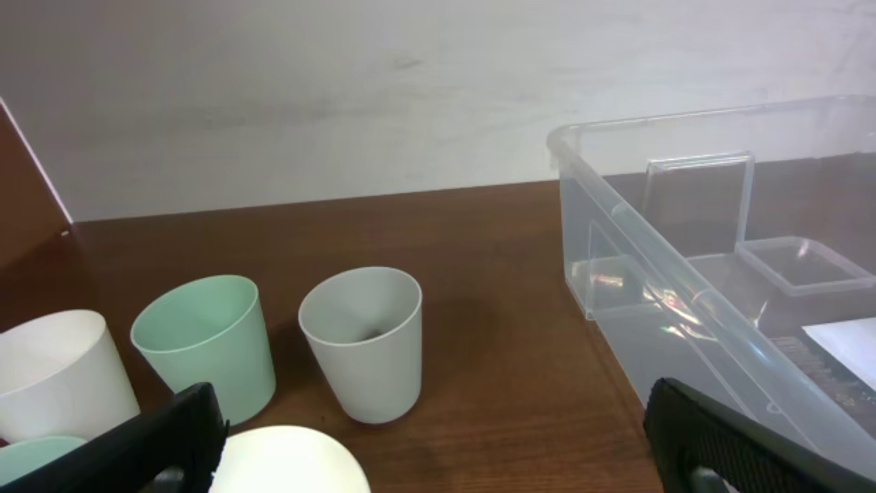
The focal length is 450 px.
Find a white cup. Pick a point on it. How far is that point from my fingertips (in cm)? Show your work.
Where the fingertips would meet: at (435, 405), depth ≈ 9.5 cm
White cup: at (65, 385), depth ≈ 25.0 cm
Ahead = object depth - fingertip depth = 25.0 - 9.5 = 15.5 cm
Right of the fingertips ≈ -21.3 cm
Down from the fingertips ≈ 4.5 cm
Total distance = √(ahead² + right² + down²) = √(15.5² + (-21.3)² + 4.5²) = 26.7 cm
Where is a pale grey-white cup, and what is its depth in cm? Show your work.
Location: (360, 310)
Opposite edges: (358, 420), (361, 268)
Size in the image = √((361 - 358)² + (420 - 268)²) = 152 px
Actual size ≈ 10.1 cm
Depth = focal length · actual size / size in the image = 450 · 10.1 / 152 = 29.9 cm
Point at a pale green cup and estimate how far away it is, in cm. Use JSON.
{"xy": [29, 453], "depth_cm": 24.9}
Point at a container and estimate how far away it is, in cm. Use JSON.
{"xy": [719, 238], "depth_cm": 41.5}
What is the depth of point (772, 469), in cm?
6.2
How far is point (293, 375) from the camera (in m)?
0.346
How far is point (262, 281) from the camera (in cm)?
46.6
